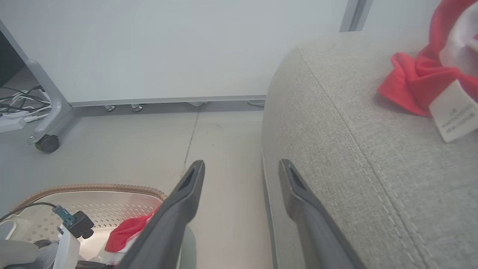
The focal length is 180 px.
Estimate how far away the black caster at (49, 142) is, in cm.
54.0
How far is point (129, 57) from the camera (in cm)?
55.7
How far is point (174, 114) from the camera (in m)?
0.733
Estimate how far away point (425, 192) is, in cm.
10.0
